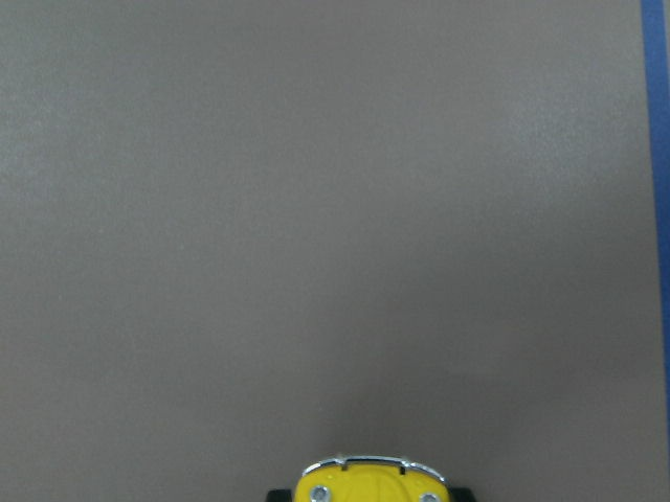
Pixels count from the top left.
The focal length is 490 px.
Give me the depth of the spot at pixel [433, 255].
19 cm
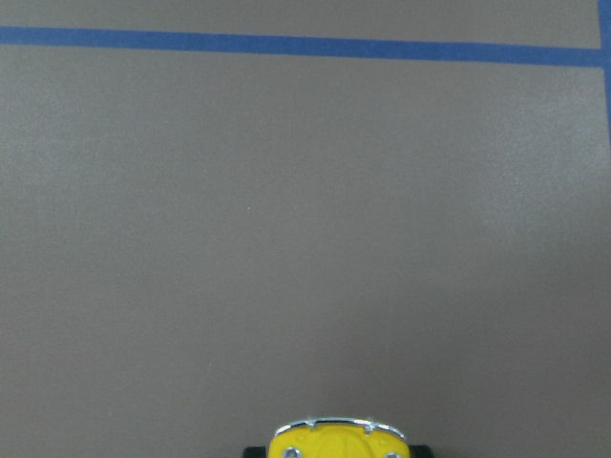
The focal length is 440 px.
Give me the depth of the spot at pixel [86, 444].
19 cm
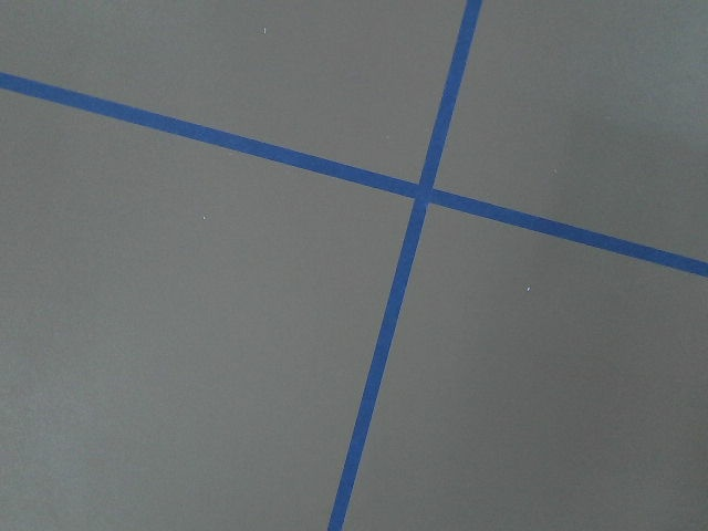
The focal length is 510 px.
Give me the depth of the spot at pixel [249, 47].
35 cm
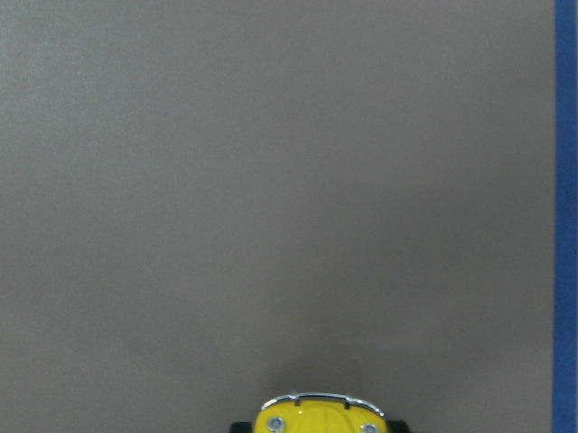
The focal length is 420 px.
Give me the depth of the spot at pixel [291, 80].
19 cm
